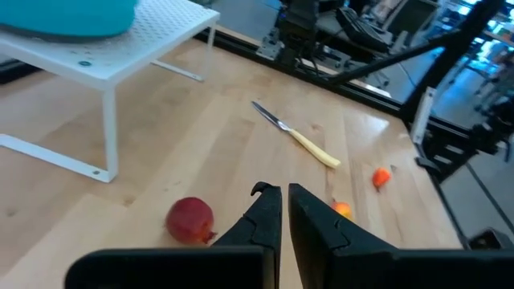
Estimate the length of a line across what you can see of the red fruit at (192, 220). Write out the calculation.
True span ≈ 4.7 cm
Edges: (165, 220), (213, 220)
Span in pixels = 213 - 165 = 48 px
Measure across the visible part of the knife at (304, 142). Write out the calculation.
True span ≈ 18.9 cm
Edges: (256, 109), (336, 165)
Span in pixels = sqrt((336 - 256)^2 + (165 - 109)^2) = 98 px
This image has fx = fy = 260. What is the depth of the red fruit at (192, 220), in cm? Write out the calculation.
Distance = focal length * true span / span in pixels = 260 * 4.7 / 48 = 25.5 cm
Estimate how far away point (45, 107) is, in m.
0.351
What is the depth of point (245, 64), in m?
0.672
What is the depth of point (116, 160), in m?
0.286
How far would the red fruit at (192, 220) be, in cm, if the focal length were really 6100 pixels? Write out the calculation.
Distance = focal length * true span / span in pixels = 6100 * 4.7 / 48 = 597.3 cm
